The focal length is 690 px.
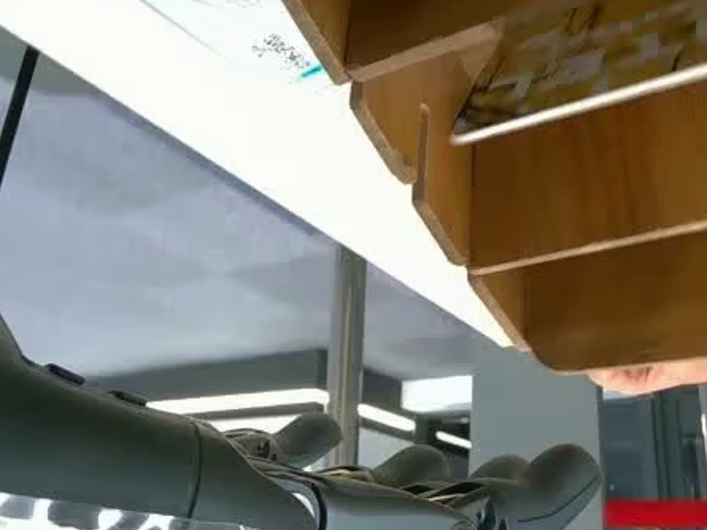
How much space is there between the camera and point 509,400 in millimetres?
1081

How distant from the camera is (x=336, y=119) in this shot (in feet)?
1.036

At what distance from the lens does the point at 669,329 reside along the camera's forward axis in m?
0.151

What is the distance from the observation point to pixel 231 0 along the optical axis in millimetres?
241

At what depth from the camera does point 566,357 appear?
0.163 metres

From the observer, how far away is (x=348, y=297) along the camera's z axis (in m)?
1.583
